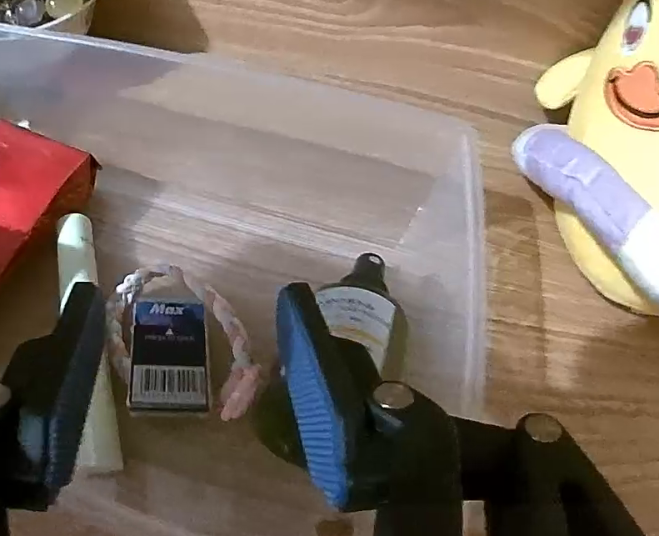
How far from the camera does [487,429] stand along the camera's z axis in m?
0.09

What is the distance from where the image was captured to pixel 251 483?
17.0cm

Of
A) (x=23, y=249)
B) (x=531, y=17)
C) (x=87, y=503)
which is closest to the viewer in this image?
(x=87, y=503)

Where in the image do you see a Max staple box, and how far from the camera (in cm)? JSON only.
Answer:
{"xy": [168, 355], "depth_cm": 17.3}

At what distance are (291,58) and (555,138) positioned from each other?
0.18 m

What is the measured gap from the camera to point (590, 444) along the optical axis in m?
0.20

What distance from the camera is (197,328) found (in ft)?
0.60

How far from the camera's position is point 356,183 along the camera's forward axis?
217 mm

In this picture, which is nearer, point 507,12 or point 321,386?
point 321,386

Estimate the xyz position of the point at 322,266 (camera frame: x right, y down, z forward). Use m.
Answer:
(-0.003, -0.001, 0.229)

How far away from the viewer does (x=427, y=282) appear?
0.623 feet

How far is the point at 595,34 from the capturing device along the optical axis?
0.883 ft

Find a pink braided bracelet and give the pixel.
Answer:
(234, 328)

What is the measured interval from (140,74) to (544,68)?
248 mm

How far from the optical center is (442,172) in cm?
20.1

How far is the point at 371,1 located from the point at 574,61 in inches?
5.21

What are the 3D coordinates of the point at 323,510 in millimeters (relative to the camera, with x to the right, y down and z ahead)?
(3, 86, 170)

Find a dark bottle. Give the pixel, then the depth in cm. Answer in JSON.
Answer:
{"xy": [362, 310], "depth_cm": 16.7}

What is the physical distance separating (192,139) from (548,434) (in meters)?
0.18

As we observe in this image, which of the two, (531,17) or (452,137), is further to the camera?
(531,17)
